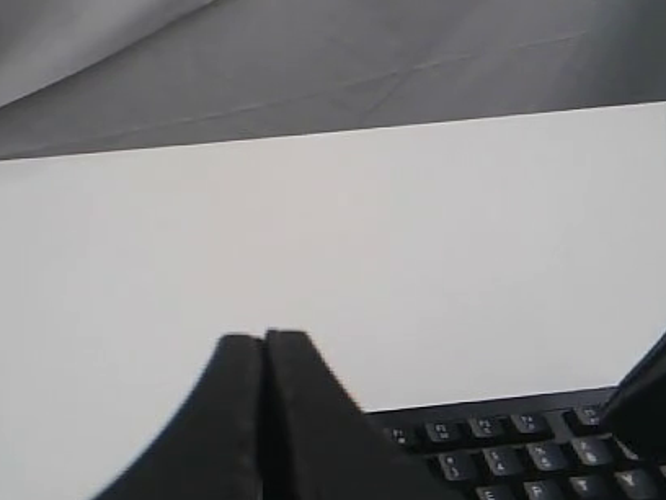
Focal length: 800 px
The depth at the point at (577,406) is 373 millimeters.
The depth of the point at (477,200) is 553 millimeters.
Along the camera's viewing axis, the keyboard @ (552,482) is 341 millimeters out.
